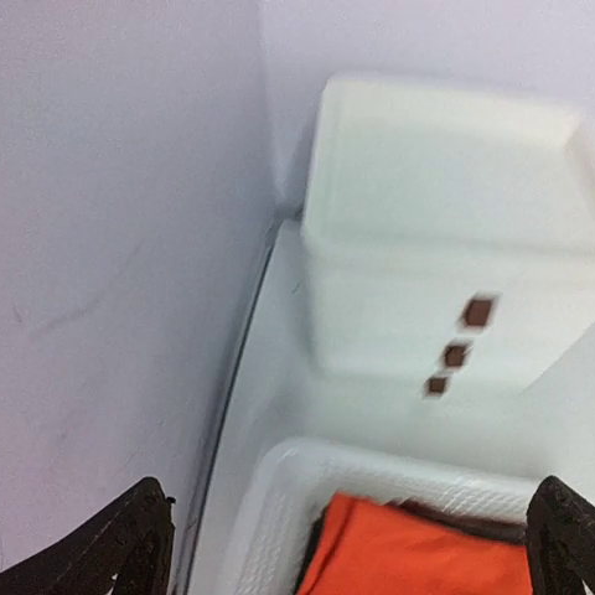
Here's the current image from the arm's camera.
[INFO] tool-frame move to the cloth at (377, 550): 0.022 m right / 0.275 m down / 0.143 m forward
